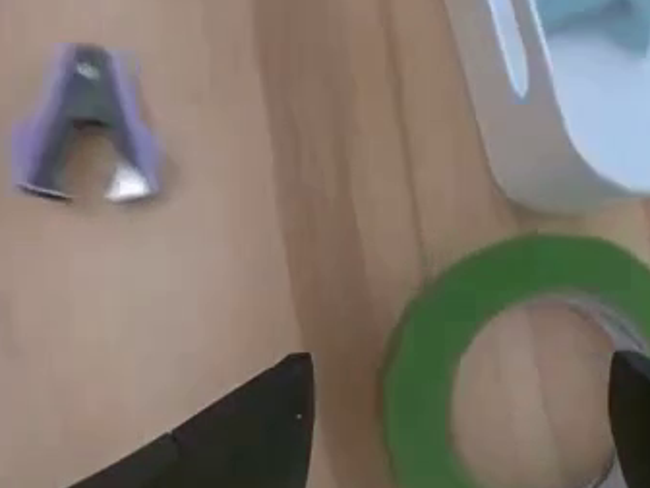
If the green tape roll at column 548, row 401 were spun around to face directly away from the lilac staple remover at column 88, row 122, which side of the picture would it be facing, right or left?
right

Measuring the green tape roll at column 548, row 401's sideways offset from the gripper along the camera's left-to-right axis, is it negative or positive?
positive

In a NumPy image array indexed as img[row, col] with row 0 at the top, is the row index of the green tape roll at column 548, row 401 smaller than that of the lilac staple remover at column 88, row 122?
no

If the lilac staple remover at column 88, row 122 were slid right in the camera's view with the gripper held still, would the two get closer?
yes

